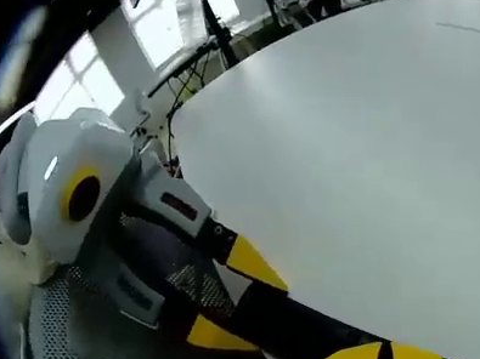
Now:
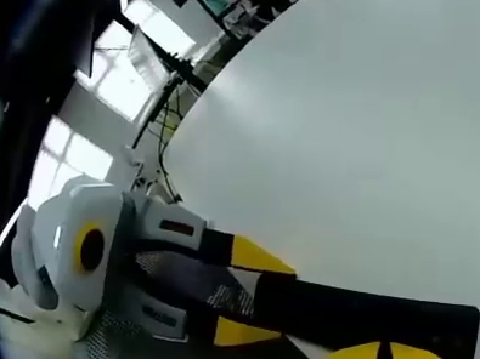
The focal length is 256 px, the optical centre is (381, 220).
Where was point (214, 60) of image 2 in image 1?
[252, 38]
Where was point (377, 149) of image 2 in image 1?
[398, 188]
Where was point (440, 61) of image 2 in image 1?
[479, 117]
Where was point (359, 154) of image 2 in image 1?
[379, 187]
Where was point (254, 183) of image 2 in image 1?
[263, 180]
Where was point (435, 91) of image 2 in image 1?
[468, 147]
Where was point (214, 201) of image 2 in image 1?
[216, 183]
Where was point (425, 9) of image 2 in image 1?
[475, 59]
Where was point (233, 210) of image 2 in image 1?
[235, 200]
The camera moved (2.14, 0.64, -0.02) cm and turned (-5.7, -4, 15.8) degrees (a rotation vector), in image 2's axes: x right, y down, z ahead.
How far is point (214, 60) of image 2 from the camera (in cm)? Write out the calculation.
Match in image 1: (252, 38)
Lens distortion: too large to triangulate
Depth by eye ≈ 127.5 cm
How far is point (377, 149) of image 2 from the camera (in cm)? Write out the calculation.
Match in image 1: (398, 188)
Lens distortion: small
With the camera's turn undone = (398, 188) rotated by (5.7, 4, -15.8) degrees = (403, 156)
Parallax in x = 403 - 377 = 26 px
Pixels from centre = 403 - 381 = 22 px
Depth = (focal length · move right - pixels from centre · move ahead) / parallax = (256 · 2.14 - 22 · (-0.02)) / 26 = (547.84 - (-0.44)) / 26 = 548.28 / 26 = 21.1 cm
